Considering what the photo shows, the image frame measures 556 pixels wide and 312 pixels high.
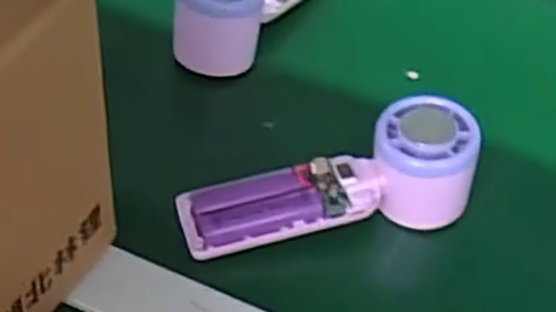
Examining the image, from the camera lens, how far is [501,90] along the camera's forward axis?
0.61m

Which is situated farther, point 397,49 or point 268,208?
point 397,49

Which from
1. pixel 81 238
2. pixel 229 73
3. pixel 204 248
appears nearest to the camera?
pixel 81 238

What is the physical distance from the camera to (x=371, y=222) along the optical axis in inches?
18.55

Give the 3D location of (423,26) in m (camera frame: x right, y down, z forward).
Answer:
(0.117, -0.104, 0.651)

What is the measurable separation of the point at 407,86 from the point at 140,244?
21.4cm

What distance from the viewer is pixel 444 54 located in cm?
63.2

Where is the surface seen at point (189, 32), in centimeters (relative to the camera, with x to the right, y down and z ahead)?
(-5.6, -7.9, 51.9)

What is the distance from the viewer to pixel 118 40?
1.775 ft

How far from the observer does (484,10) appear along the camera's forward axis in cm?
65.2

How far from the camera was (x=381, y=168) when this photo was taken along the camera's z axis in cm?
44.3

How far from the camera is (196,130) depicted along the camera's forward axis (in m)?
0.55

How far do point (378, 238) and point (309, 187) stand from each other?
2.70 inches

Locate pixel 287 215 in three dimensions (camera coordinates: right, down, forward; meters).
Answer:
(0.005, 0.032, 0.424)

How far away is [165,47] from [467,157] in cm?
22.3

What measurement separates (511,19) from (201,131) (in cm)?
27.1

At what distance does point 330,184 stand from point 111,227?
4.71 inches

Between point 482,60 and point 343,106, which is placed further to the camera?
point 482,60

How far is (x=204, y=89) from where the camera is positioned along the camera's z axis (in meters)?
0.55

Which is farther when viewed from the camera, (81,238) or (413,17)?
(413,17)

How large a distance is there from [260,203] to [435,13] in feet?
1.00

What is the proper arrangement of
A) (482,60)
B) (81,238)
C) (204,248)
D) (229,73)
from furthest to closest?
(482,60)
(229,73)
(204,248)
(81,238)

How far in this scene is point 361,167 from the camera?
0.44 meters
